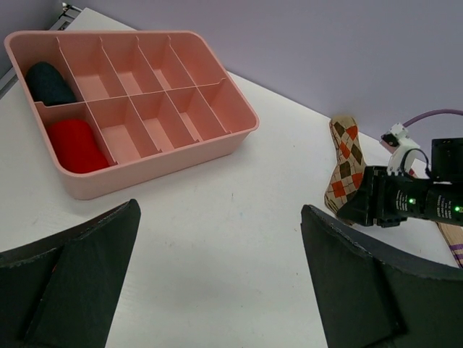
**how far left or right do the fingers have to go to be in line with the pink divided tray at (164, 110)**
Just about 4.1 inches to the left.

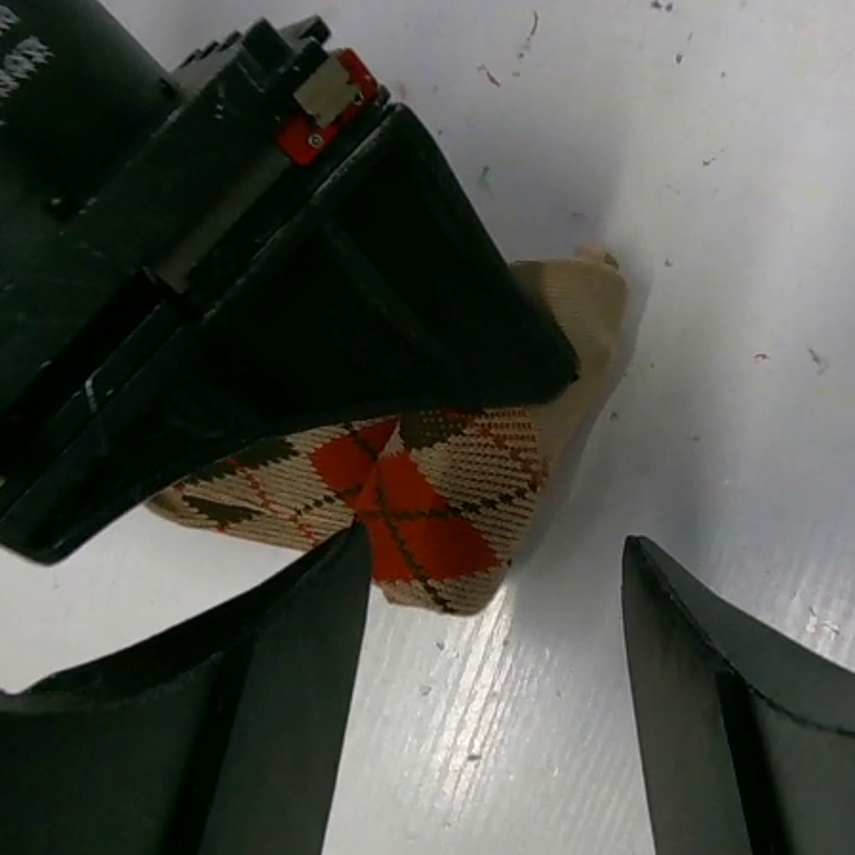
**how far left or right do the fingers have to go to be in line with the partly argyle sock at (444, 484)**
Just about 0.5 inches to the left.

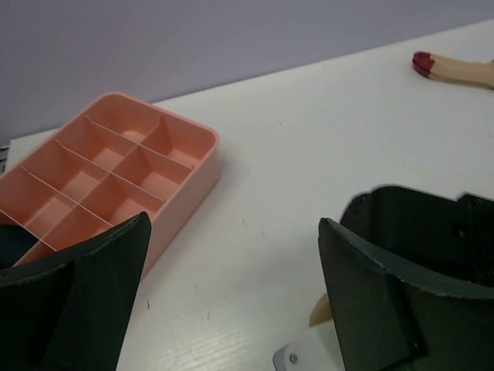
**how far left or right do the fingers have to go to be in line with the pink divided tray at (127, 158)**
Just about 6.6 inches to the left.

